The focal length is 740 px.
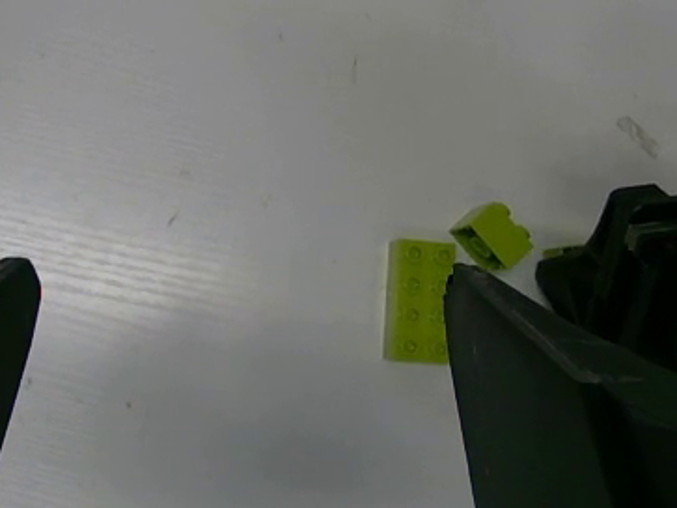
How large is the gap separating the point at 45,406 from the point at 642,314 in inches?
11.05

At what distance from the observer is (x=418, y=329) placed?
15.36 inches

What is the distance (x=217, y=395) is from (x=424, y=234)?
14.2 centimetres

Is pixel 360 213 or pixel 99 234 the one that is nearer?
pixel 99 234

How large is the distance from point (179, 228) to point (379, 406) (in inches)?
5.58

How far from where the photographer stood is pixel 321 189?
0.404 m

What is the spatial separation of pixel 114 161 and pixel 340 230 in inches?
5.04

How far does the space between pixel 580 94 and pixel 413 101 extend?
0.338 ft

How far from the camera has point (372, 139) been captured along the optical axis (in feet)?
1.356

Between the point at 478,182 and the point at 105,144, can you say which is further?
the point at 478,182

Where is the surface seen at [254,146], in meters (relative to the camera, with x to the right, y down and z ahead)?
(-0.046, -0.059, 0.399)

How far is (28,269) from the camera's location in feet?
0.466

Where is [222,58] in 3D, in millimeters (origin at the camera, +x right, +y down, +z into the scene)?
(-65, -109, 400)

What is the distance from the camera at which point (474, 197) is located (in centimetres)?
42.3

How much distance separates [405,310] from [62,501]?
0.198m

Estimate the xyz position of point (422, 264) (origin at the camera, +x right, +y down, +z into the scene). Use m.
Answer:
(0.043, 0.005, 0.393)

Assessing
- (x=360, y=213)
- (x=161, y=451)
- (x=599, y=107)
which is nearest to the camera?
(x=161, y=451)

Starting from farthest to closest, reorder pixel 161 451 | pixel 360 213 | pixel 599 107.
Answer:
pixel 599 107, pixel 360 213, pixel 161 451

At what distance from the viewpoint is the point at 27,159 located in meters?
0.372

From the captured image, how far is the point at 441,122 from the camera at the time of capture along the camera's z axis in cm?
42.3

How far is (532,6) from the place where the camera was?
442 mm

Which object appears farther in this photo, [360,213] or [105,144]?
[360,213]

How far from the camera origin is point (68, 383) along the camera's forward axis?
36.7 cm
